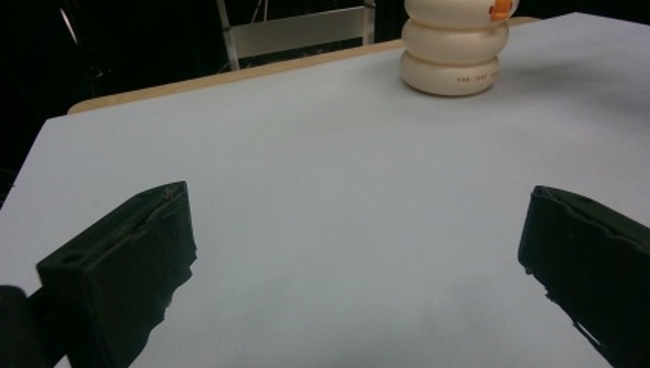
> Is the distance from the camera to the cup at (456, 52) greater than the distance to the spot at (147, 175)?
Yes.
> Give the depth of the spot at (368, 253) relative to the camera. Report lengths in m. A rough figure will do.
0.19 m.
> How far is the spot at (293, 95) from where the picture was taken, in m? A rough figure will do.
0.36 m.
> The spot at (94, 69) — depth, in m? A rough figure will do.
1.40 m.
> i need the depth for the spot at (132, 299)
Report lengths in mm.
65 mm.
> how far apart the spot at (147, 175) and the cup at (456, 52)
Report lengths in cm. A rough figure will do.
29 cm.
